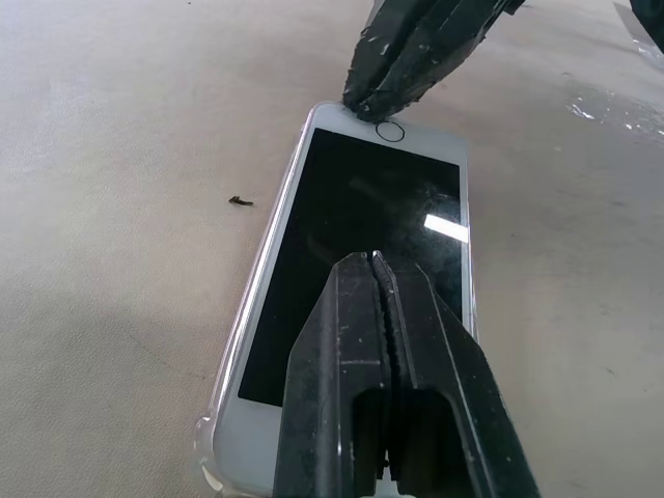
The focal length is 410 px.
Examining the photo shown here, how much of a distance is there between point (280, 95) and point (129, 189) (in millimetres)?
70

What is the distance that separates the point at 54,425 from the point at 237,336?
4.0 centimetres

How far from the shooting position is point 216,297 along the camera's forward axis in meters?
0.10

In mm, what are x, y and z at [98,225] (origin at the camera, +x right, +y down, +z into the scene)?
(-63, -7, 110)

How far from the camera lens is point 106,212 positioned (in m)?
0.11

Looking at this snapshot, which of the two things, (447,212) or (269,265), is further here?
(447,212)

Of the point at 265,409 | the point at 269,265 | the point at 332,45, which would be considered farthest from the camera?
the point at 332,45

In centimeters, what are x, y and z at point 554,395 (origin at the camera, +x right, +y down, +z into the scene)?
(5.8, 3.8, 10.6)

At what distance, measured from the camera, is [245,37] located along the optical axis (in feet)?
0.58

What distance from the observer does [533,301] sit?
0.408 feet

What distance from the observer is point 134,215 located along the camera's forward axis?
11.4 cm

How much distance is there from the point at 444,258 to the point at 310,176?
0.05 meters

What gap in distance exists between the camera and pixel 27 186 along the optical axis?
4.42 inches

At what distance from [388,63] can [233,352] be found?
0.10 meters

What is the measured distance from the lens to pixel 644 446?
0.10m

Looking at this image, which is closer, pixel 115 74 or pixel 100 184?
pixel 100 184

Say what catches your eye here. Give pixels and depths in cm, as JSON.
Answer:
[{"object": "white smartphone", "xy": [353, 213], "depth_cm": 12.3}, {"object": "round home button", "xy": [390, 131], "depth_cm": 14.4}]

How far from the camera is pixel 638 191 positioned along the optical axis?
0.555 feet
